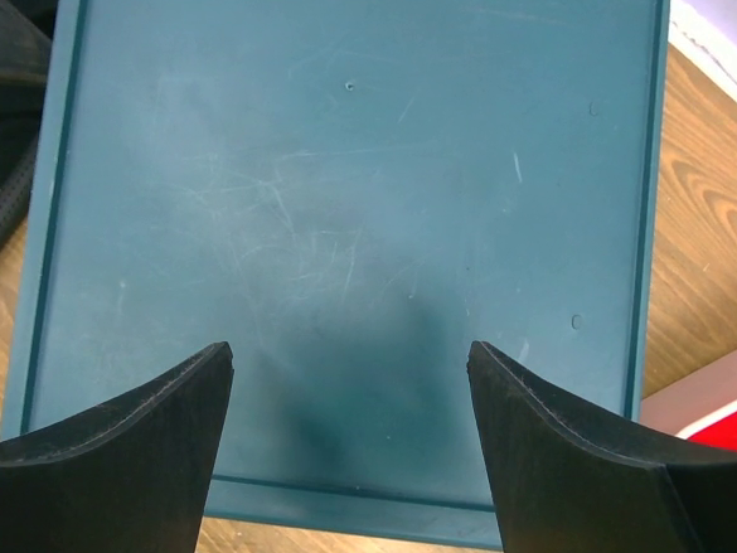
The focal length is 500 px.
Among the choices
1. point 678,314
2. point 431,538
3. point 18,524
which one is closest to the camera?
point 18,524

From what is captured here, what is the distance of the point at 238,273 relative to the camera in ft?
0.607

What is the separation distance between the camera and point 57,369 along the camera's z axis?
0.602ft

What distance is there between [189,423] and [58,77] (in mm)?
153

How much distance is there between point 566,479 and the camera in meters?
0.077

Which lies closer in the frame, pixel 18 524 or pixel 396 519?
pixel 18 524

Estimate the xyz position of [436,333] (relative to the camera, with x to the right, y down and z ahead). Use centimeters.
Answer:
(2.5, 2.1, 18.3)

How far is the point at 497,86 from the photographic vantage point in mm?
188

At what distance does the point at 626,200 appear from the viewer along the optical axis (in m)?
0.184

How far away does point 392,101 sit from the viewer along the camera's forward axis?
188 mm

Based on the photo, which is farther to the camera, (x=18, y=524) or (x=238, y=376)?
(x=238, y=376)

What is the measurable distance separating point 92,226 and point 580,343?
0.616ft

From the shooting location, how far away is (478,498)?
0.179 meters

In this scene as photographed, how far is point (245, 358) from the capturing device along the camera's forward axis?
18.3 cm

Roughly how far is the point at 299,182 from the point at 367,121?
34 mm

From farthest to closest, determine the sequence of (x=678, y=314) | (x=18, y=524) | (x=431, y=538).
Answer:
(x=678, y=314) > (x=431, y=538) > (x=18, y=524)

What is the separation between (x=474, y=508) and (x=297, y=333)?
9.2 centimetres

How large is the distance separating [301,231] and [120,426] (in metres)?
0.111

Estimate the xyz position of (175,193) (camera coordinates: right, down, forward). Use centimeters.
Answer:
(-7.3, -3.1, 18.7)

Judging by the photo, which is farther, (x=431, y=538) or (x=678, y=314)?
(x=678, y=314)

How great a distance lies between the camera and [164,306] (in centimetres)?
18.5

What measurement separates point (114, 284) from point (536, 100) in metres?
0.174

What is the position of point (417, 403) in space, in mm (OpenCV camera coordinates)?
(18, 47, 181)
